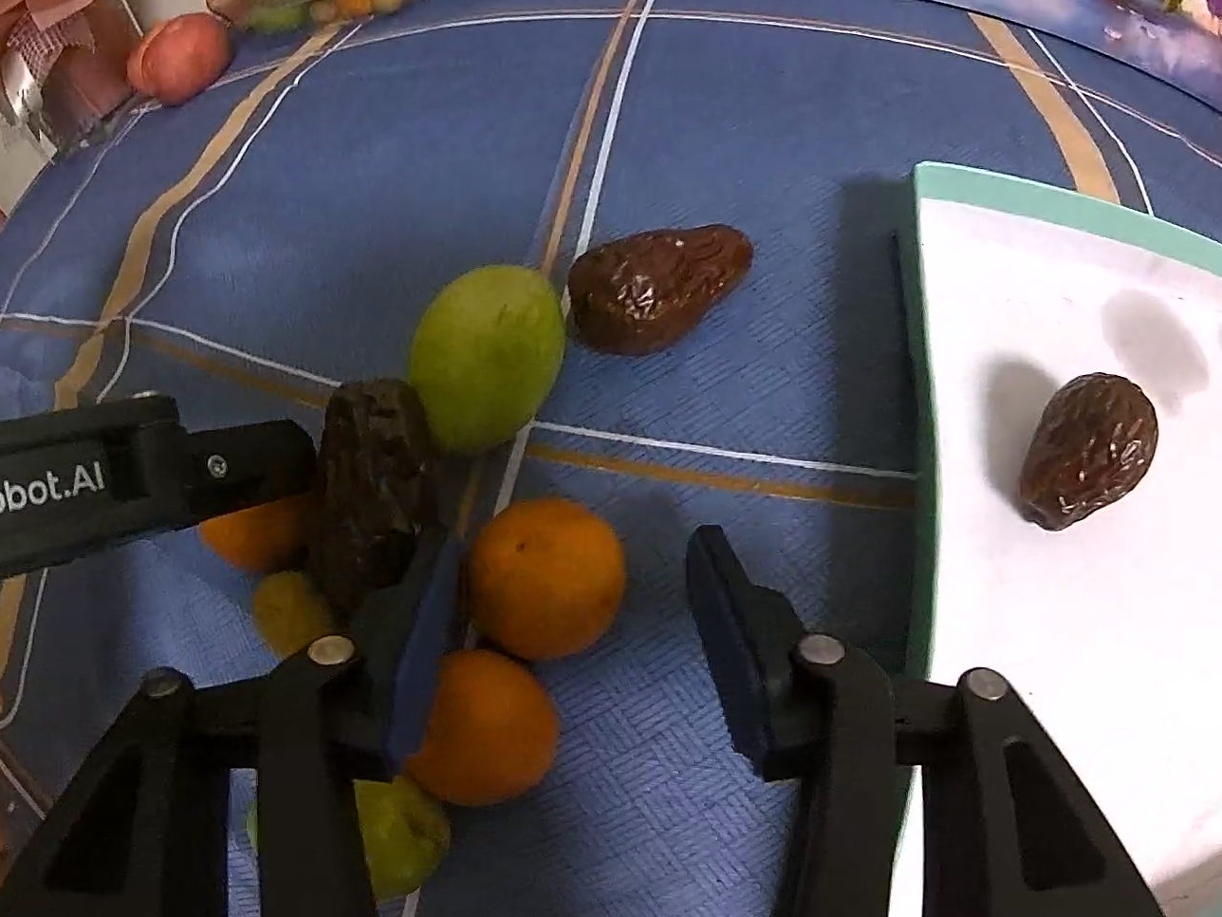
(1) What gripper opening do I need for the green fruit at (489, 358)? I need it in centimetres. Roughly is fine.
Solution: Around 4 cm.
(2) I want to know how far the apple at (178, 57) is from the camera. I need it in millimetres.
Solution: Around 311 mm.
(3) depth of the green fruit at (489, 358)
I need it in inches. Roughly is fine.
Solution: Around 5 in.
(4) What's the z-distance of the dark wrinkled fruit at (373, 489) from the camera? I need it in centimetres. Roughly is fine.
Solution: Around 12 cm.
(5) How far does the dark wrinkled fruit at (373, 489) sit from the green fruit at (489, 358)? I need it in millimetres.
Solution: Around 40 mm.
